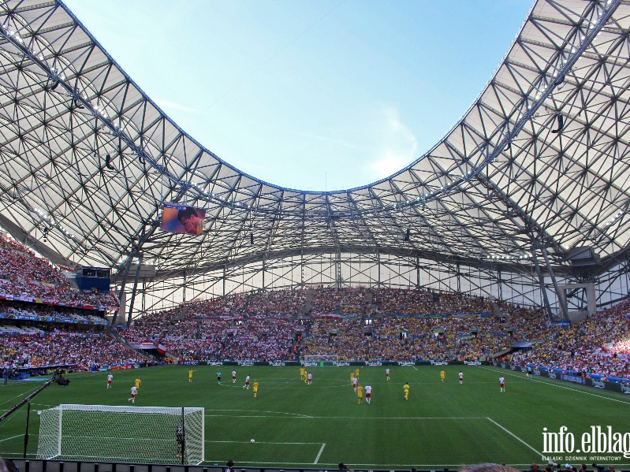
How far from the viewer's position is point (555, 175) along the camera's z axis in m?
47.5

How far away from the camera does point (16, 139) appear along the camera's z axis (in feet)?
154

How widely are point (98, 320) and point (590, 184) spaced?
59.1 meters

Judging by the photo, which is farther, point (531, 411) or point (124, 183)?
point (124, 183)

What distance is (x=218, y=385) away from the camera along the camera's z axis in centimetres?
3933

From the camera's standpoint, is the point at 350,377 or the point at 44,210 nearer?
the point at 350,377

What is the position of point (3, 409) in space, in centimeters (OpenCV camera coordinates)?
(-1634, 910, 2561)

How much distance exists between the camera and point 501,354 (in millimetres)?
66019

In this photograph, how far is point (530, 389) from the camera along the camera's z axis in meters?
35.4

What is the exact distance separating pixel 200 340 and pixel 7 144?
38.3 m

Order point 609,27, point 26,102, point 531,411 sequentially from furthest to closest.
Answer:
point 26,102, point 609,27, point 531,411

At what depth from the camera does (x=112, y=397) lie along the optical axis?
31.0 meters

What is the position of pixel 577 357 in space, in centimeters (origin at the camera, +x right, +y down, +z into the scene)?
(2516, 1164, 4711)

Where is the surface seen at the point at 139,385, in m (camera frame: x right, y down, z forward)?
(-13.63, 11.66, 38.08)

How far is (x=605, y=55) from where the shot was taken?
3296cm

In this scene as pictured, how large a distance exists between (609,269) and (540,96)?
35823 millimetres

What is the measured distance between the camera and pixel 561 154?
44722 mm

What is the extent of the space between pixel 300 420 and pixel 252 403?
21.2 ft

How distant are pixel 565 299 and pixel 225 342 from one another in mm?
47473

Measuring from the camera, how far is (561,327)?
196ft

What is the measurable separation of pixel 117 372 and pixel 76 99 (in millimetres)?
28687

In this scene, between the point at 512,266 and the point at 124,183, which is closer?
the point at 124,183

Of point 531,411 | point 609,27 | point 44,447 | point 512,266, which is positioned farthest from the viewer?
point 512,266
